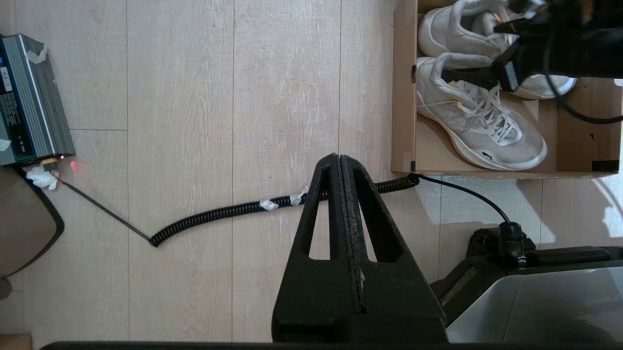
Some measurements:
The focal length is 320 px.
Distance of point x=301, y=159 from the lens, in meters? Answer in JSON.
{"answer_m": 0.616}
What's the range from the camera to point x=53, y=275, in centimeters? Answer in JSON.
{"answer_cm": 61.7}
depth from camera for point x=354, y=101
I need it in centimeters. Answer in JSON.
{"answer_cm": 61.4}
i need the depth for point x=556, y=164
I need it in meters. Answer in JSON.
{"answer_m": 0.614}
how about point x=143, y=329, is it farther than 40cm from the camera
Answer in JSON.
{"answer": true}
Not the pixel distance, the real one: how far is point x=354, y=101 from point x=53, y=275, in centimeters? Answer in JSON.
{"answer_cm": 68.2}
